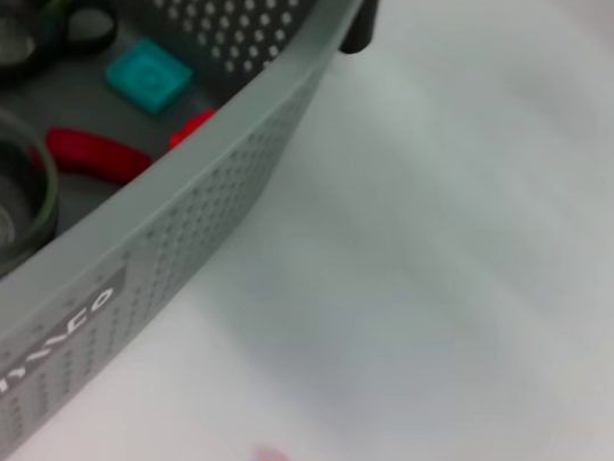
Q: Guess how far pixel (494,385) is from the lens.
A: 0.353 metres
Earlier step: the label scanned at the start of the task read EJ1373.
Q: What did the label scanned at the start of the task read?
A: EJ1373
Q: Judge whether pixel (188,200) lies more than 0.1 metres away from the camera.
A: Yes
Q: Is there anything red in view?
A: Yes, there is something red in view.
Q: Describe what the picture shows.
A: A grey perforated basket holding a teal square block, red items and a few dark objects sits on a plain white surface.
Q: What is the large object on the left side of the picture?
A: It is a grey plastic basket with small holes in its sides.
